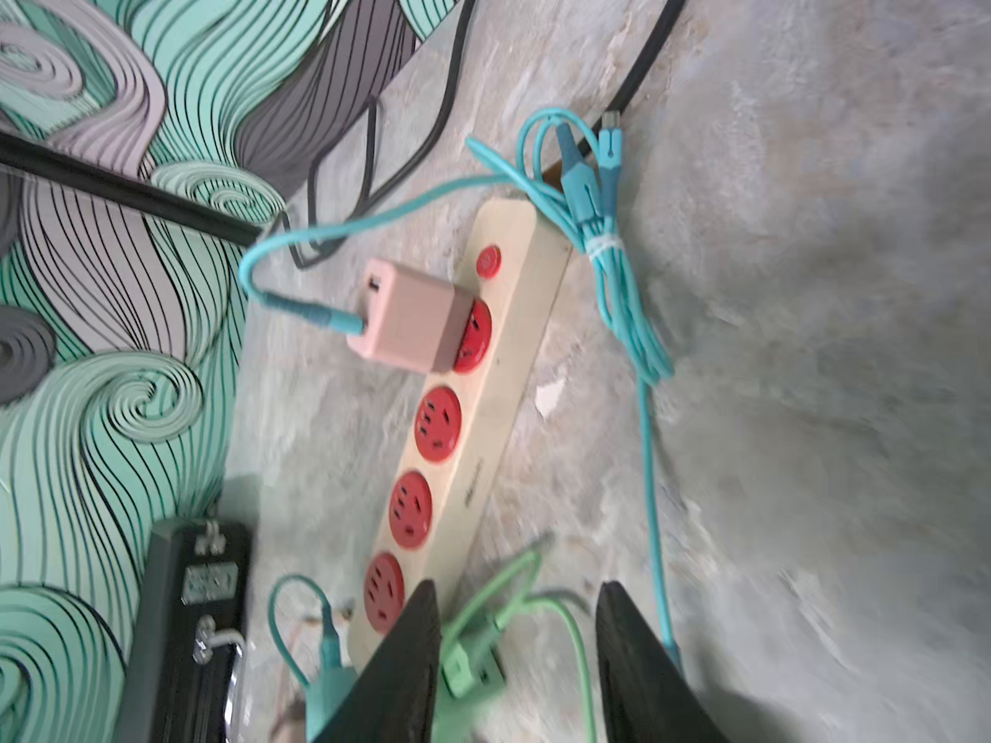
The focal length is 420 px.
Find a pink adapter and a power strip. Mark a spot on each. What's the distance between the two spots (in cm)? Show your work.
Pink adapter: pixel (415, 308), depth ~ 18.2 cm
Power strip: pixel (519, 251), depth ~ 19.3 cm
Gap across the image ~ 5.2 cm
Depth gap = 19.3 - 18.2 = 1.1 cm
Distance = sqrt(gap across the image**2 + depth gap**2) = sqrt(5.2**2 + 1.1**2) = 5.3 cm
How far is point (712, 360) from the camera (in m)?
0.156
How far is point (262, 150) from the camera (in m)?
0.532
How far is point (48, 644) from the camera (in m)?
0.465
